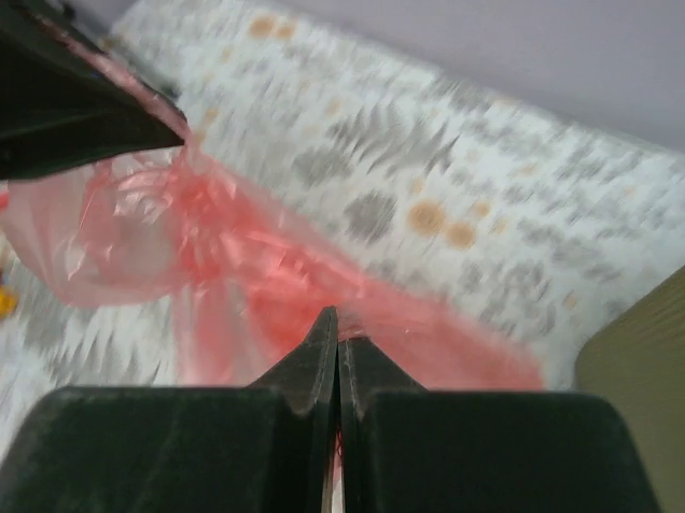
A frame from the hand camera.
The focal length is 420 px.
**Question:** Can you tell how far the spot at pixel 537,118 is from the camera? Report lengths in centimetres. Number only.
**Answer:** 47.4

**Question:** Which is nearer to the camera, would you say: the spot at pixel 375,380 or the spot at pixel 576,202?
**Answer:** spot at pixel 375,380

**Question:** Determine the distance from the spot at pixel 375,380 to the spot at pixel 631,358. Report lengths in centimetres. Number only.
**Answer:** 24.9

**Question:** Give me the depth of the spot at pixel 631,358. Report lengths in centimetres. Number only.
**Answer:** 25.8

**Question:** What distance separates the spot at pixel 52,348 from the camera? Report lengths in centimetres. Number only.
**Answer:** 47.4

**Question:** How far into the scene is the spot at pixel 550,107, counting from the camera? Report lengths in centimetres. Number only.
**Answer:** 47.6

